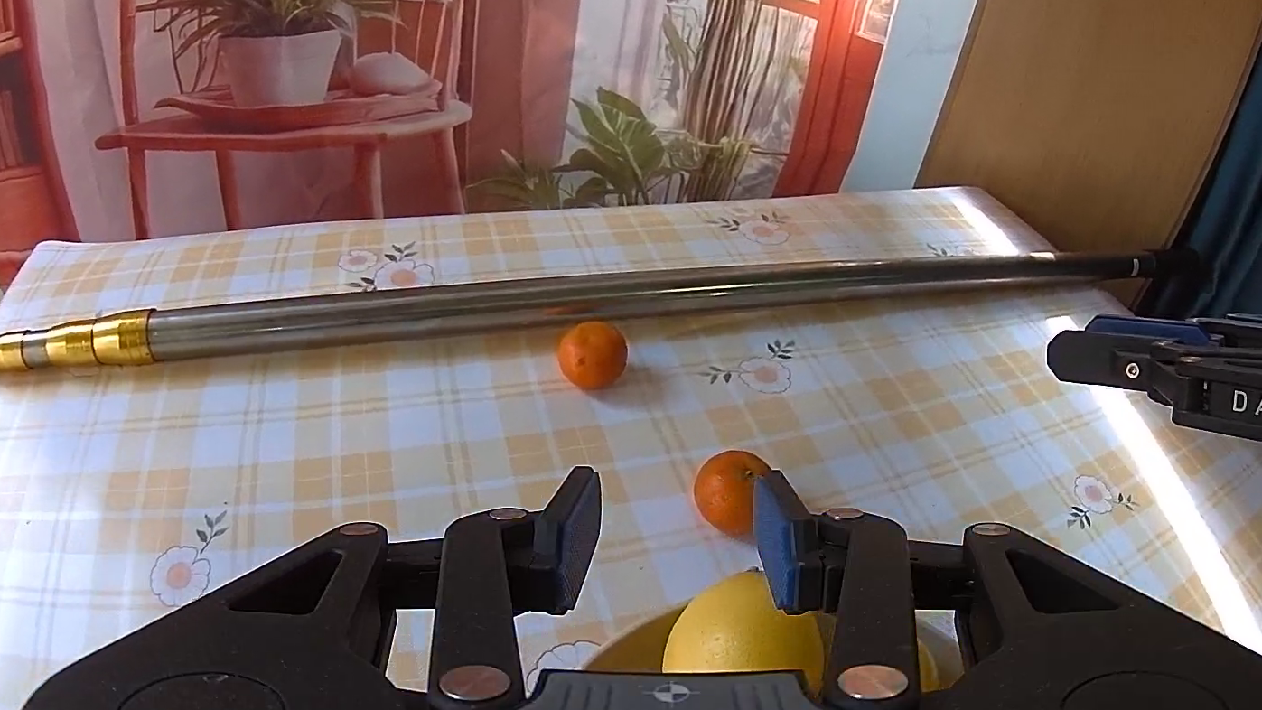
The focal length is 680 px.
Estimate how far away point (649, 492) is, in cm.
30.8
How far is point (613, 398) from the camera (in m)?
0.350
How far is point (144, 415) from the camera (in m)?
0.273
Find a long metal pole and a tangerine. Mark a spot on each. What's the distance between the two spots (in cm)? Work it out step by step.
Long metal pole: at (347, 318), depth ≈ 33.4 cm
Tangerine: at (593, 354), depth ≈ 33.9 cm
Offset across the image ≈ 13.6 cm
Depth offset = 33.9 - 33.4 = 0.5 cm
Straight-line distance = √(offset across the image² + depth offset²) = √(13.6² + 0.5²) = 13.6 cm
